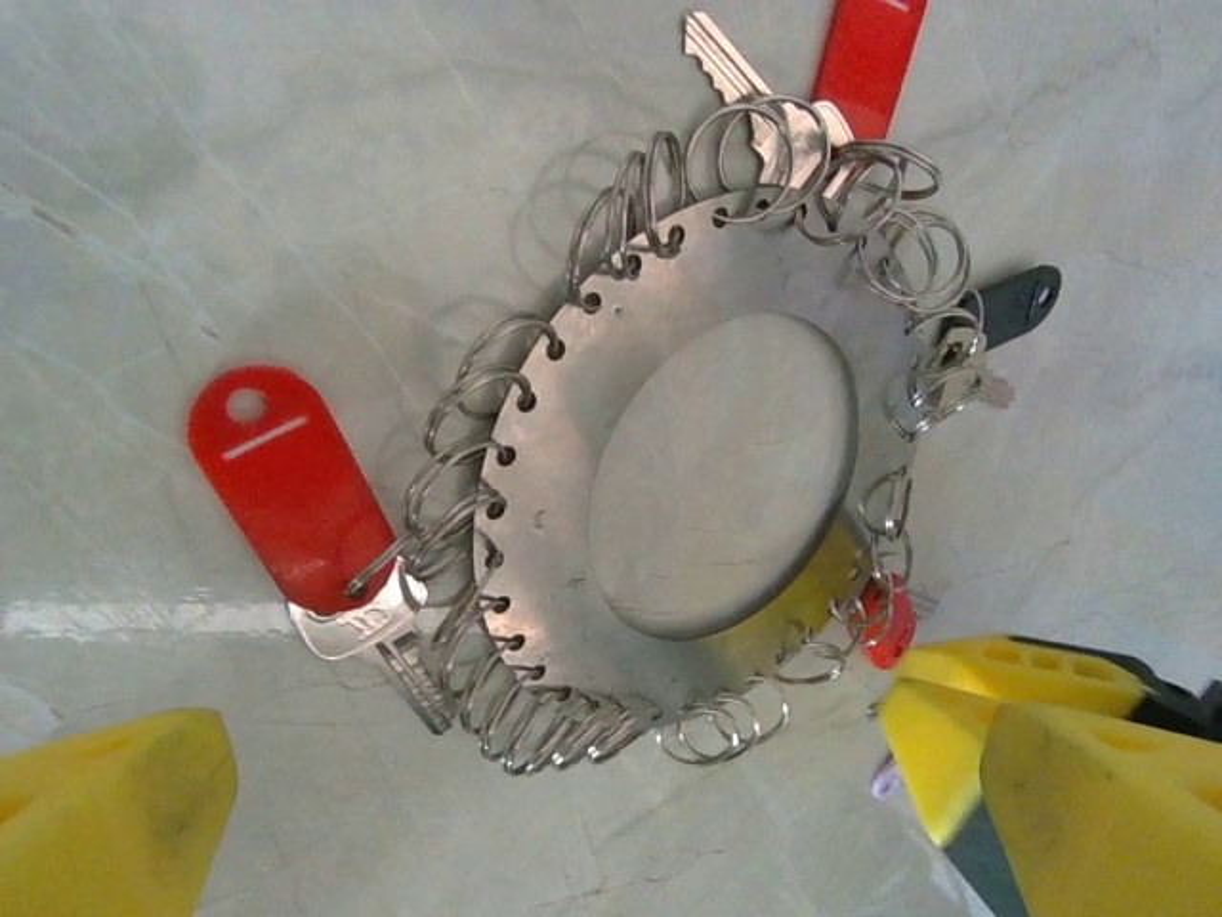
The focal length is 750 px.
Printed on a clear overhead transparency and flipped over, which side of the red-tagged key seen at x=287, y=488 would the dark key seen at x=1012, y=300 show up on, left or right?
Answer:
left
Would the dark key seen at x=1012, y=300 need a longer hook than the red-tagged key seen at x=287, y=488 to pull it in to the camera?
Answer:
yes
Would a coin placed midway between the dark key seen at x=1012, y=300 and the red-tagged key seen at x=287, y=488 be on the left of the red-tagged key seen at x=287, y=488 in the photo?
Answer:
no
